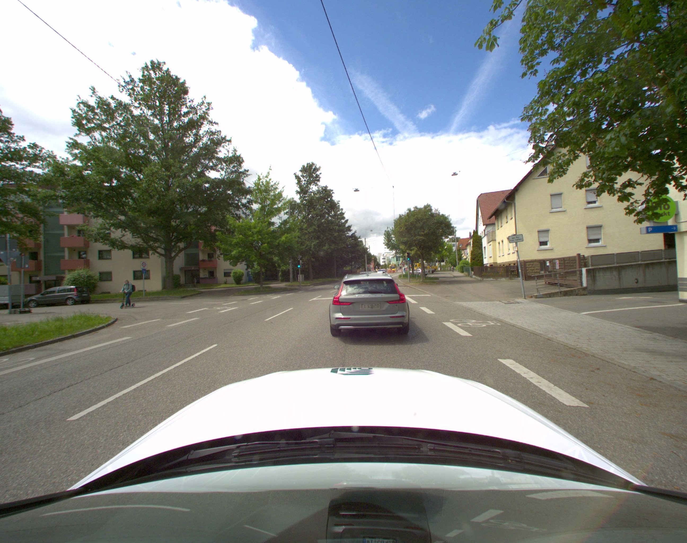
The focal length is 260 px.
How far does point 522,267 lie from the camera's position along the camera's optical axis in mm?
22158

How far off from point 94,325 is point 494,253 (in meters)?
35.6

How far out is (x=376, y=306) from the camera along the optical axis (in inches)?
215

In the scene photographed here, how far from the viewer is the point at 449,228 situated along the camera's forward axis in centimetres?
2315

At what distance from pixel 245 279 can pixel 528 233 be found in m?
40.0

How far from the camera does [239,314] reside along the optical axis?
36.3ft

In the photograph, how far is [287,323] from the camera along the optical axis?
8128 millimetres

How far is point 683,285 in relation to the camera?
9.41 metres

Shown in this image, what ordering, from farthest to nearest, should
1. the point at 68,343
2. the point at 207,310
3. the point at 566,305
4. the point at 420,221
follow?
the point at 420,221
the point at 207,310
the point at 566,305
the point at 68,343

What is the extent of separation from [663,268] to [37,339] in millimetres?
25264

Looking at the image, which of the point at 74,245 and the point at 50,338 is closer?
the point at 50,338

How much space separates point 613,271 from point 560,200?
11.6m

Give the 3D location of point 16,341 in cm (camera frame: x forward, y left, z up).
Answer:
(658, 851, -179)

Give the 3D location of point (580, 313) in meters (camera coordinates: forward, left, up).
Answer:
(7.95, -7.19, -1.33)

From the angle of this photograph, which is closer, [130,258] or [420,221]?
[420,221]

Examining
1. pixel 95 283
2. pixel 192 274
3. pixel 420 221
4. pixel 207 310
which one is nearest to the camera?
pixel 207 310

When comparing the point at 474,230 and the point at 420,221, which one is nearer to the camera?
the point at 420,221

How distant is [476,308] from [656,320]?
4.38m

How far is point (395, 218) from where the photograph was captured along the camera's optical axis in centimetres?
2566

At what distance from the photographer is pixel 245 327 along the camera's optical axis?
801 cm

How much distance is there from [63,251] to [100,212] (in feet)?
37.9

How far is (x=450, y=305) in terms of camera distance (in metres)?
10.8

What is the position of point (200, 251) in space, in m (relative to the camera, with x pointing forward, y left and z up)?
(39.91, 22.93, 2.81)
